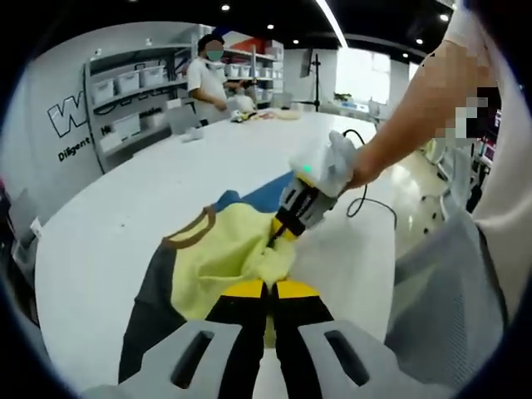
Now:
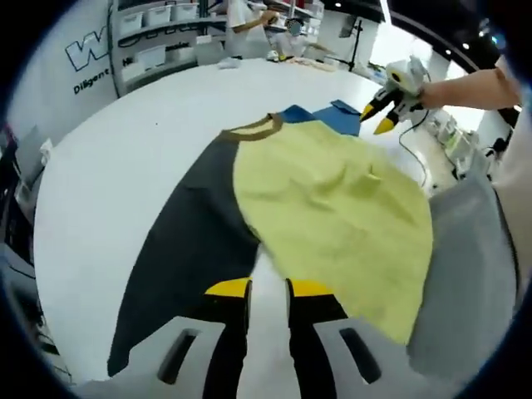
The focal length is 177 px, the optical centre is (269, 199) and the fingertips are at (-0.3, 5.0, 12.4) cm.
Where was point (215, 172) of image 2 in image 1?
[158, 288]
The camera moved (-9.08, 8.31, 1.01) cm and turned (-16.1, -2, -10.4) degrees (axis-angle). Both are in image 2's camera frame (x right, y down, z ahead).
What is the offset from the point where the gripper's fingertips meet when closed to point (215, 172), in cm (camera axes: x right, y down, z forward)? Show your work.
Match in image 1: (158, 288)
Lens distortion: too large to triangulate
Depth by eye ≈ 25.3 cm
Right of the camera ≈ -8.0 cm
Down from the camera ≈ -4.0 cm
From the fingertips = (right, down, depth) − fingertips = (-8.0, -4.0, 25.3) − (-0.3, 5.0, 12.4) = (-7.7, -9.0, 12.9) cm
If I closed now, would that point be between the fingertips? no
